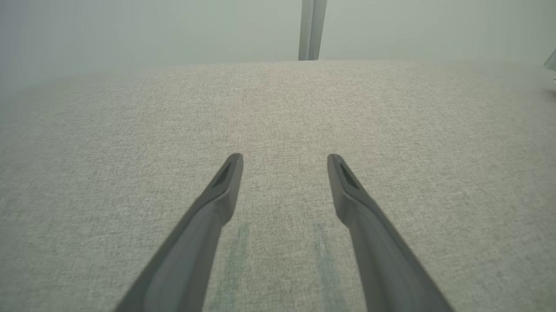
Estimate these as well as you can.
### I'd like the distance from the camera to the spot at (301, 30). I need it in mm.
Looks like 600 mm.

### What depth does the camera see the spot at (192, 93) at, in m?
Approximately 0.26 m.

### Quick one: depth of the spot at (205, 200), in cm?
Depth: 8 cm.

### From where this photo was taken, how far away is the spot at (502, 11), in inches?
Looks like 25 in.

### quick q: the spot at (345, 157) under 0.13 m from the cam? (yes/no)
no

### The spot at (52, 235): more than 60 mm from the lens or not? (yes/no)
yes

